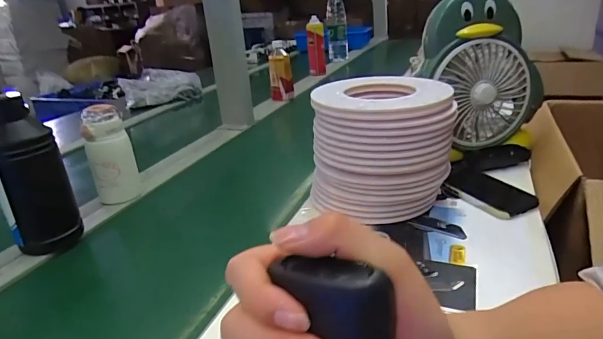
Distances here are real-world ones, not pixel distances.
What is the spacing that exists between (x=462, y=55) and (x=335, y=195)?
0.343 meters

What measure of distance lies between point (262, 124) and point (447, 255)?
74.6 centimetres

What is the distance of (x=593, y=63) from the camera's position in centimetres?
220.9

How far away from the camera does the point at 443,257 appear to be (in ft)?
1.669

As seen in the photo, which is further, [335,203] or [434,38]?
[434,38]

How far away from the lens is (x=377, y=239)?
177 millimetres

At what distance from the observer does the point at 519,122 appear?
0.748 metres

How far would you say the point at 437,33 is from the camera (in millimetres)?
729

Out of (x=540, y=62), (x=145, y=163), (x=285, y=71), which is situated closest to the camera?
(x=285, y=71)

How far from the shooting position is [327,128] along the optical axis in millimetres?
553

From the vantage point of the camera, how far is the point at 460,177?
714mm

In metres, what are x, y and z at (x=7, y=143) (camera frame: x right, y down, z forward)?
(-0.384, -0.034, 0.541)

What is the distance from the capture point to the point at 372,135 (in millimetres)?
518

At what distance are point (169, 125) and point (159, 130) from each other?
0.040m

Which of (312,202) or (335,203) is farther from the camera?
(312,202)

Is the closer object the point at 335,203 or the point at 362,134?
the point at 362,134

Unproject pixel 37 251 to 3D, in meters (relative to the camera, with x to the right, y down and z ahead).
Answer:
(-0.370, 0.116, 0.582)

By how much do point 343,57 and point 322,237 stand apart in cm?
190.3

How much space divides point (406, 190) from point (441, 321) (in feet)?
1.267

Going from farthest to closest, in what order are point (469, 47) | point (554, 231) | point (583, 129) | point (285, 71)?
point (285, 71), point (583, 129), point (469, 47), point (554, 231)

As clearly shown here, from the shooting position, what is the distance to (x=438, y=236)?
0.550 metres

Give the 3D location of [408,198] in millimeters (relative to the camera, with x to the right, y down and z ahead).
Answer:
(147, 39, 565)

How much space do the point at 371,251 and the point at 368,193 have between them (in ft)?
1.267
